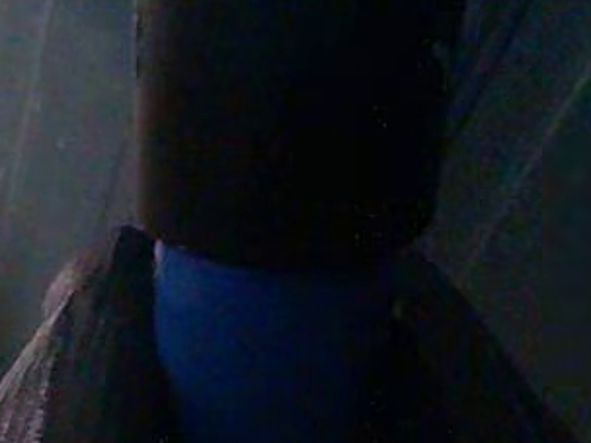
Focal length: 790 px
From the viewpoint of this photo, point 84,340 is 2.5 inches away.
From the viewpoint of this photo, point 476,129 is 11.0 inches away.
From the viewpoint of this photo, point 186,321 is 2.5 inches away.
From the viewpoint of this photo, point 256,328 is 2.5 inches away.
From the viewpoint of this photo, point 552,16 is 10.1 inches away.
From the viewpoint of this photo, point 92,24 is 13.2 inches away.
